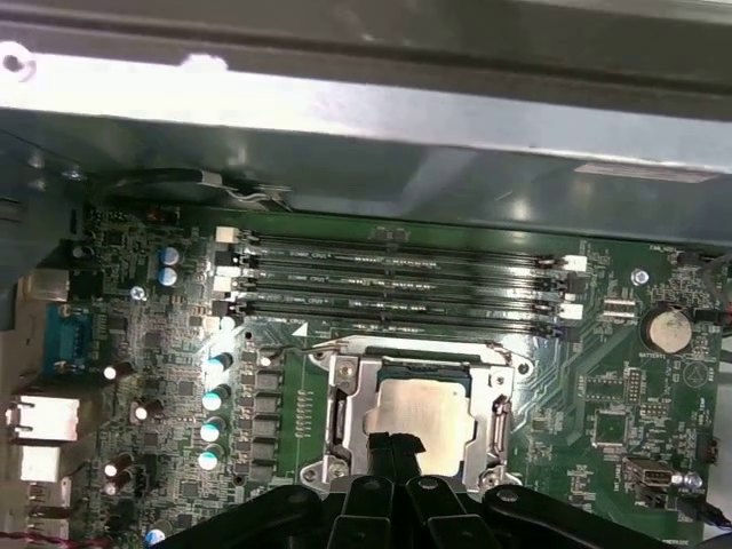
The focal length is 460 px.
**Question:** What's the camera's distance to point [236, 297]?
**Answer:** It's 19 cm away.

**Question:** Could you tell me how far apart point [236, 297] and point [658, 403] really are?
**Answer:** About 20 cm, straight-line.

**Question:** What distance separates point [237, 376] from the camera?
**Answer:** It's about 20 cm away.

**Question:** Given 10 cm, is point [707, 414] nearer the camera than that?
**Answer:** No

